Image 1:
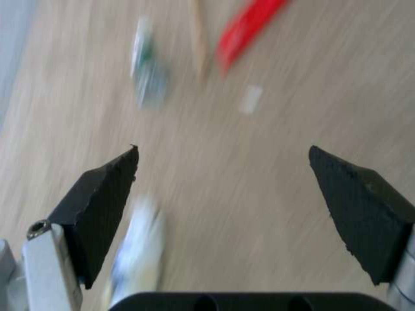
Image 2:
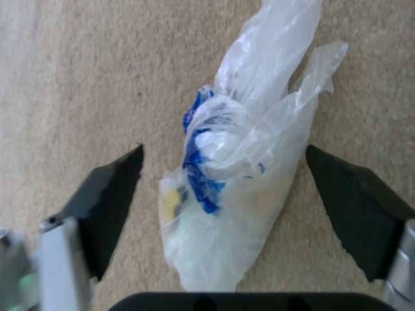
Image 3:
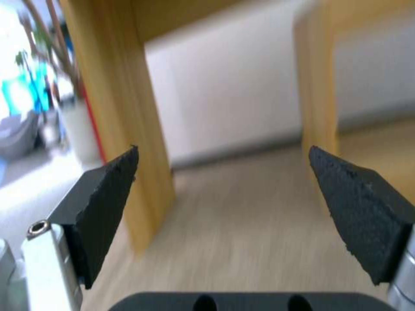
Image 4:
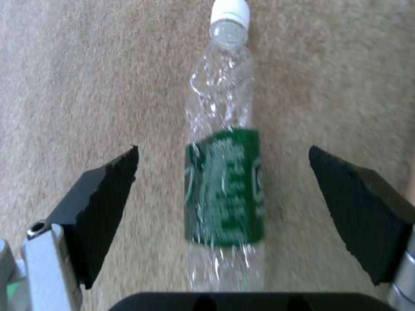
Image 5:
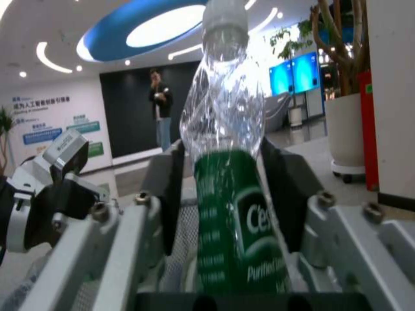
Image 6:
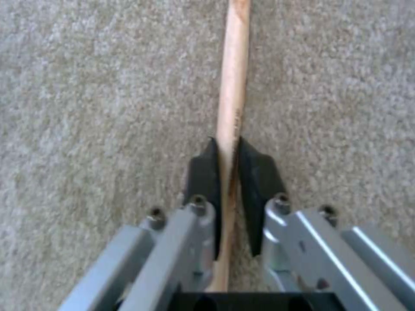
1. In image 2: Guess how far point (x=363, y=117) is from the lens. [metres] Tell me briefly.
Around 0.108 metres.
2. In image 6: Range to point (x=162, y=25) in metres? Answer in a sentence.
Point (x=162, y=25) sits about 0.132 metres away.
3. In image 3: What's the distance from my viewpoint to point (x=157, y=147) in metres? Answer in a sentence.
It's roughly 0.968 metres from the lens.
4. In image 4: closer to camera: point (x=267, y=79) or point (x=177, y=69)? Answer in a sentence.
It's point (x=267, y=79).
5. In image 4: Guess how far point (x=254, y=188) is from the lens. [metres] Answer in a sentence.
It's about 0.106 metres away.
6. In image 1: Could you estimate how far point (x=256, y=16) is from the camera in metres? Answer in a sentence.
That's 0.326 metres.
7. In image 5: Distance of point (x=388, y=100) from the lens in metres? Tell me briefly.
Close to 1.009 metres.
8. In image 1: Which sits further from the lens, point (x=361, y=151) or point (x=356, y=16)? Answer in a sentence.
The more distant is point (x=356, y=16).
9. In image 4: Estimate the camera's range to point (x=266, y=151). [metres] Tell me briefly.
Around 0.153 metres.
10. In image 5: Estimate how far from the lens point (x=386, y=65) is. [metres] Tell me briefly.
0.997 metres, roughly.
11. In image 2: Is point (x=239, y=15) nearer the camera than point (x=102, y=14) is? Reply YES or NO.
YES
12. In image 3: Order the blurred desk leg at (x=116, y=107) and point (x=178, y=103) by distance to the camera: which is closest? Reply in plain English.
The blurred desk leg at (x=116, y=107), by the look of it.
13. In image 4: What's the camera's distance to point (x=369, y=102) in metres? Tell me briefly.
Maybe 0.125 metres.
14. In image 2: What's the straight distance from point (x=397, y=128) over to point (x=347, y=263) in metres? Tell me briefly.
approx 0.057 metres
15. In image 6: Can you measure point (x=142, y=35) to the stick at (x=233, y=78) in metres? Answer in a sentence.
They're about 0.063 metres apart.
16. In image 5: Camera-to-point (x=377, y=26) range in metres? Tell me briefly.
Depth: 1.010 metres.
